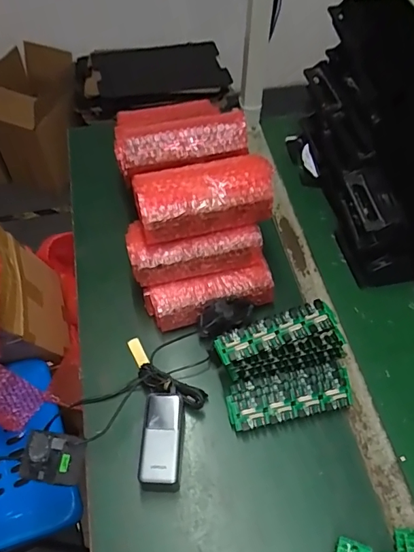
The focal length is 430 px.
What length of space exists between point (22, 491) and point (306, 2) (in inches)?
43.97

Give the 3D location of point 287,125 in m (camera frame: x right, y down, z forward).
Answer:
(0.185, -0.328, 1.089)

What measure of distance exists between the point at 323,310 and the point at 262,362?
12.2cm

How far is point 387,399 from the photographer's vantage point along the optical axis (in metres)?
0.68

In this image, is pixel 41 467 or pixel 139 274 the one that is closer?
pixel 41 467

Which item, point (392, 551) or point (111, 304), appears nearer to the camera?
point (392, 551)

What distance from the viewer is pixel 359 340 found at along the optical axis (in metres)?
0.74

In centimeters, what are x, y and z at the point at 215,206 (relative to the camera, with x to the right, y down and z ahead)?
(1.2, -9.5, 68.0)

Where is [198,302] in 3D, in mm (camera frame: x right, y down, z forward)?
(-13, 48, 713)

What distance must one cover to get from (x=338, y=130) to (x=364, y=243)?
9.53 inches

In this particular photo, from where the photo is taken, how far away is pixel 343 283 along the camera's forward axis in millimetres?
821

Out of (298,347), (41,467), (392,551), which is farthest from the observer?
(298,347)

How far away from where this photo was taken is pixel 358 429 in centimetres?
61.6

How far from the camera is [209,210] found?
2.211ft

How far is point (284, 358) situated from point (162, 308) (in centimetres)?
21.0

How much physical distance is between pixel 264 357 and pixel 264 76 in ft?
2.20

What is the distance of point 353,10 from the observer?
910mm

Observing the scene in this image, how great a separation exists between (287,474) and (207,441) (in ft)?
0.41

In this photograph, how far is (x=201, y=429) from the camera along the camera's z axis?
24.36 inches

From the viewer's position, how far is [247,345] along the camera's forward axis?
60.9 cm

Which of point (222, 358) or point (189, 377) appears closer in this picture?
point (222, 358)

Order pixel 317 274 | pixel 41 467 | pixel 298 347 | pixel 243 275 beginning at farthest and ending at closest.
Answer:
1. pixel 317 274
2. pixel 243 275
3. pixel 298 347
4. pixel 41 467

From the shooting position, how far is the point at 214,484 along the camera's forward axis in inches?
22.04
